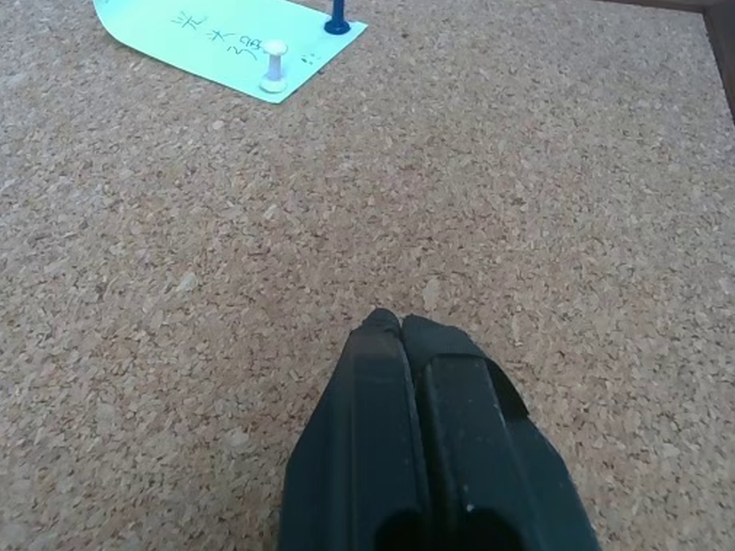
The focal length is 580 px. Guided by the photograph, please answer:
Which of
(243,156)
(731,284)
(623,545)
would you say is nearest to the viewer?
(623,545)

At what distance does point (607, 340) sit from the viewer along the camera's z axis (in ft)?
0.356

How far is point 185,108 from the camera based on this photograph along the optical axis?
0.151 meters

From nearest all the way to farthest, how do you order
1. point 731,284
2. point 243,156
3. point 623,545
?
point 623,545 < point 731,284 < point 243,156

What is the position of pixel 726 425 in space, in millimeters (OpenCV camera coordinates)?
(62, 26, 98)

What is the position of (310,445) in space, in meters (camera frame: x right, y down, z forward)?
(-0.007, 0.022, 0.074)

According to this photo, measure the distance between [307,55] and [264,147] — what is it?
43mm

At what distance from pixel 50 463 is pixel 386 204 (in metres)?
0.083

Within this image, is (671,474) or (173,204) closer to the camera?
(671,474)

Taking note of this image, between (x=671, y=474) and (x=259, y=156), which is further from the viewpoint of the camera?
(x=259, y=156)

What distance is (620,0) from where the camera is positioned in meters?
0.199

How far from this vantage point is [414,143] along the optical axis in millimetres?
144

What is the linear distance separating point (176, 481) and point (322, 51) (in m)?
0.130

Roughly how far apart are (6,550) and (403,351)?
0.066m

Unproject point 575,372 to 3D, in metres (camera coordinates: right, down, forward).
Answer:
(0.038, 0.018, 0.104)

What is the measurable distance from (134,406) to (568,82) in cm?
14.3

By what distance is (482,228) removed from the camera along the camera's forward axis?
126mm

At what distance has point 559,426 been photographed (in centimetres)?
9.7

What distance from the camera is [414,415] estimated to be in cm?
7.1

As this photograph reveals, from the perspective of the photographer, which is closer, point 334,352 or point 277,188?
point 334,352

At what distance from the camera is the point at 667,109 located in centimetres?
15.8

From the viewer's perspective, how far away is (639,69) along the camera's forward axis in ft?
0.562

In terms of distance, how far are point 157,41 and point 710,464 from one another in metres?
0.176
